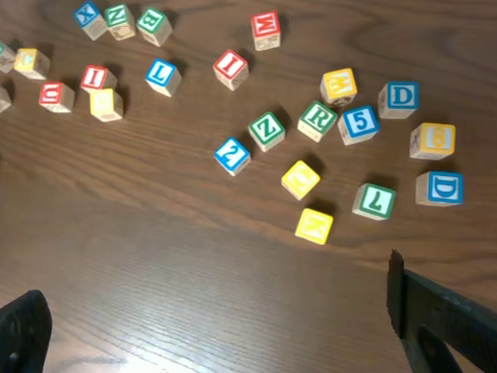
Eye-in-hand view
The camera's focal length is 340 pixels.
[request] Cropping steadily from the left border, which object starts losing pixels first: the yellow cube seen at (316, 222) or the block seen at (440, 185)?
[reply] the yellow cube
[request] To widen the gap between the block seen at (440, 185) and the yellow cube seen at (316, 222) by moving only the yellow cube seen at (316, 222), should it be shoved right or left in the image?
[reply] left
